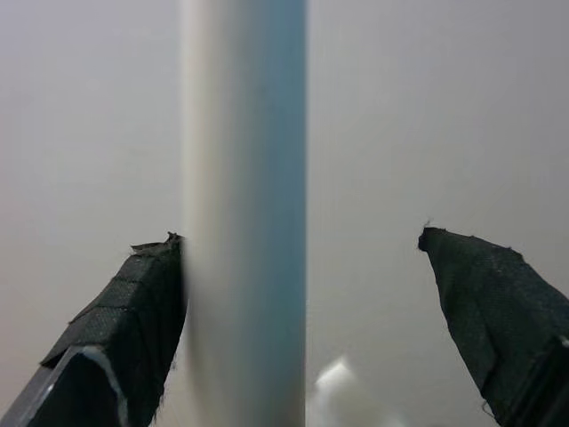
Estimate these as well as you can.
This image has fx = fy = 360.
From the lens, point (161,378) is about 8.2 cm away.
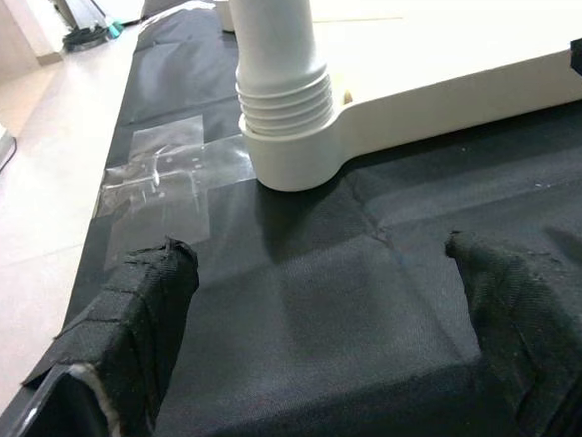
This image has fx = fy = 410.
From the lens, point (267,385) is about 14.4 cm away.
